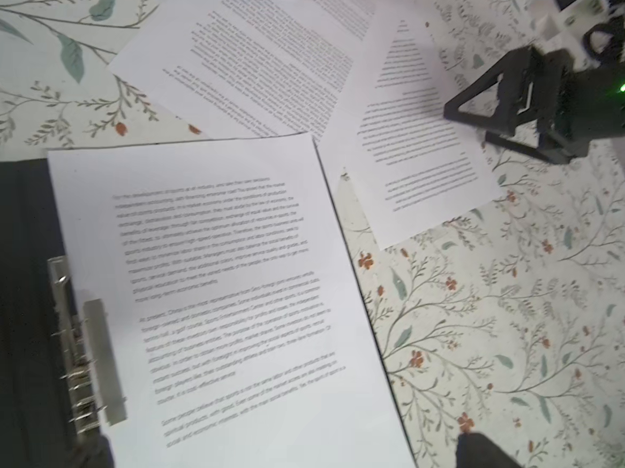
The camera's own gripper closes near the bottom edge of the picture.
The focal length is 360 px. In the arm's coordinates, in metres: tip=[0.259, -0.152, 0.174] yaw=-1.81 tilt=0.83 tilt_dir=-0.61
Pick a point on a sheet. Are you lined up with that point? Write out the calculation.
Sheet: pixel (262, 451)
Going straight down, the gripper lands at: (194, 402)
Gap right in the image ~ 0.049 m
Gap up in the image ~ -0.032 m
Image right, in the arm's axes = (cos(yaw), sin(yaw)) = (cos(-1.81), sin(-1.81)) = (-0.237, -0.972)
Image up, in the arm's axes = (-sin(yaw), cos(yaw)) = (0.972, -0.237)
Move = gap right * image right + gap up * image up = 0.049 * (-0.237, -0.972) + (-0.032) * (0.972, -0.237) = (-0.043, -0.040) m
Target = tip + move = (0.259, -0.152) + (-0.043, -0.040) = (0.216, -0.192) m
Distance to move = sqrt((-0.043)**2 + (-0.040)**2) = 0.059 m
Lined up (within 0.02 m)? 0.059 >= 0.02, so no
